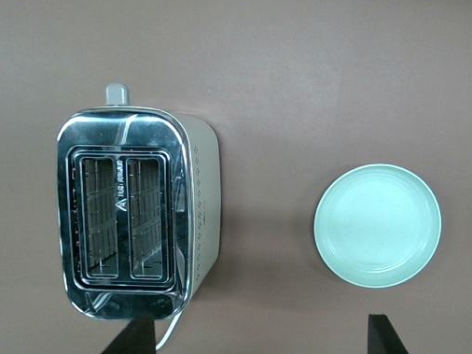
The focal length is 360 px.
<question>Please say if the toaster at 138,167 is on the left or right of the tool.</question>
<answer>left</answer>
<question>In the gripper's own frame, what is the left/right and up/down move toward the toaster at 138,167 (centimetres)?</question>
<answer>16.4 left, 6.0 up</answer>
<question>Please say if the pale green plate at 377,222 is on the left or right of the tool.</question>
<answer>right</answer>
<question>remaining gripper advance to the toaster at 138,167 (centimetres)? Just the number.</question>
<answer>26.7</answer>
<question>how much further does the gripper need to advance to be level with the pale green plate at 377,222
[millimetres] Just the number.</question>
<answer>418</answer>
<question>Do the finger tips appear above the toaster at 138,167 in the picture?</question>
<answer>no</answer>
